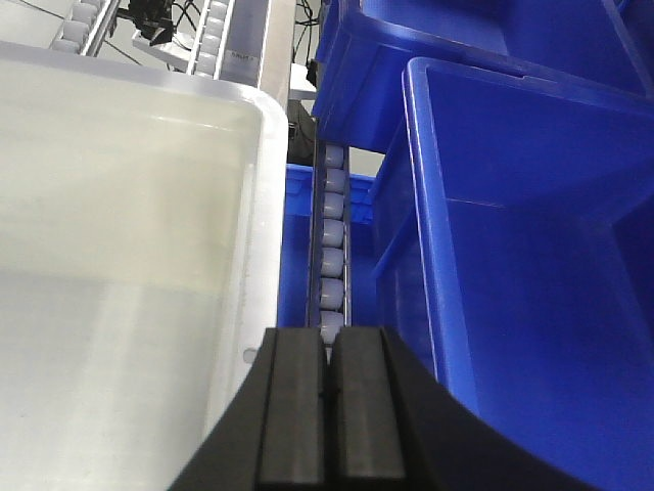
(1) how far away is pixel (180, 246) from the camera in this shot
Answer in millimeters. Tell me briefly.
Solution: The estimated depth of pixel (180, 246) from the camera is 383 millimeters.
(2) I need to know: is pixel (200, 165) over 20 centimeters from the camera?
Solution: yes
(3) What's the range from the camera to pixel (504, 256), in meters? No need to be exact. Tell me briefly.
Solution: Pixel (504, 256) lies at roughly 0.58 meters from the camera.
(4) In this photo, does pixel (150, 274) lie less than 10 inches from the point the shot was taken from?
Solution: no
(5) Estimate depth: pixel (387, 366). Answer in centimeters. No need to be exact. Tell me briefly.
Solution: Along the camera's viewing axis, pixel (387, 366) is 10 centimeters out.
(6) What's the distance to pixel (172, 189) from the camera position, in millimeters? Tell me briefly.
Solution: Pixel (172, 189) appears at a camera distance of 328 millimeters.
